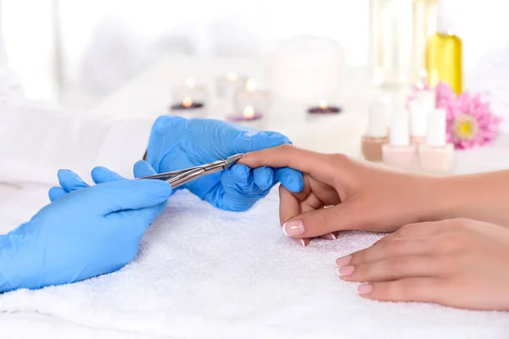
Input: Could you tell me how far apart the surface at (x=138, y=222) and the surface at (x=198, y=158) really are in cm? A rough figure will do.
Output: 16cm
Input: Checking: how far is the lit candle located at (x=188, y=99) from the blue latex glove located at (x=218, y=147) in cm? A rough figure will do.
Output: 37cm
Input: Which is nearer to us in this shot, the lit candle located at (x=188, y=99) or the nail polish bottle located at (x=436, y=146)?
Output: The nail polish bottle
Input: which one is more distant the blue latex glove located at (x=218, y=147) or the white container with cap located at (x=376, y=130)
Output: The white container with cap
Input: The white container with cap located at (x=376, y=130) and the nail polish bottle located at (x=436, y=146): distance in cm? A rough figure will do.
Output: 8cm
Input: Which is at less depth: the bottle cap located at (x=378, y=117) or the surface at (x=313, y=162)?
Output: The surface at (x=313, y=162)
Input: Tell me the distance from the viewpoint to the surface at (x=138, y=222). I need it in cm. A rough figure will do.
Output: 93cm
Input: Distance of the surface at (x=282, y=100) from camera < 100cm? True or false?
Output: False
